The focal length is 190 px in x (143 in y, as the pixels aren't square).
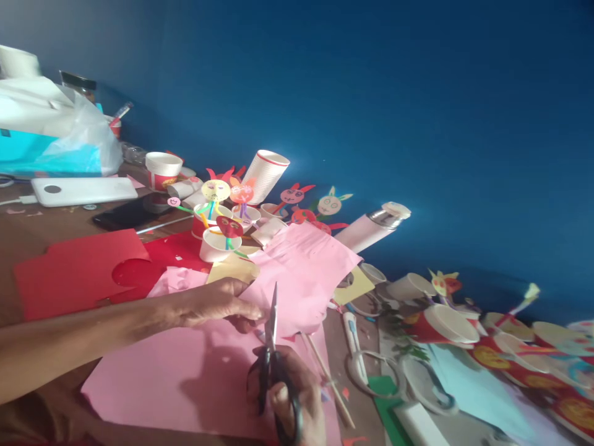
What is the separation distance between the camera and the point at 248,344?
0.27m

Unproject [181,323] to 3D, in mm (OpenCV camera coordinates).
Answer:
(-122, 143, 186)

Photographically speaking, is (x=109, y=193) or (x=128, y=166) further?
(x=128, y=166)

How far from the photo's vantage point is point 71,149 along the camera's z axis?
10.72 inches

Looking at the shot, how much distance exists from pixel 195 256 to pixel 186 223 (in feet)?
0.34

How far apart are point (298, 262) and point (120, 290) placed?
0.28 metres

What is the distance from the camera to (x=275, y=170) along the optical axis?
0.40m

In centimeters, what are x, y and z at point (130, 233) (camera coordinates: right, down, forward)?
(-28.8, 2.4, 28.4)

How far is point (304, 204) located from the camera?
0.49 meters

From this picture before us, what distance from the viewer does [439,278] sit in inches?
20.65

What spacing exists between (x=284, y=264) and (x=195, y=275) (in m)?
0.15

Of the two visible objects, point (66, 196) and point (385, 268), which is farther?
point (385, 268)

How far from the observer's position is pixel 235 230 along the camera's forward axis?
0.952 ft

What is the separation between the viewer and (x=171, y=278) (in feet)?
0.89

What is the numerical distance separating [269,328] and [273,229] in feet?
0.80

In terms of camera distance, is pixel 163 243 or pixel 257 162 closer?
pixel 163 243

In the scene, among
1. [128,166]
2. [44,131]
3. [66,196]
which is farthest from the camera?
[128,166]

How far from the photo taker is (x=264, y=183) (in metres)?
0.42

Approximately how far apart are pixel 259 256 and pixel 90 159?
43.2 centimetres

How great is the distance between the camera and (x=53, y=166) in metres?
0.27

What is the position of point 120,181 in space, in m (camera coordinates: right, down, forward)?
(-0.373, -0.119, 0.343)

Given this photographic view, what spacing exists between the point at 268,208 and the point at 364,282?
0.31 metres

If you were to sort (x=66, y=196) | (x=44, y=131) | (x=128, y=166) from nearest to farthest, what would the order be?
(x=66, y=196) < (x=44, y=131) < (x=128, y=166)
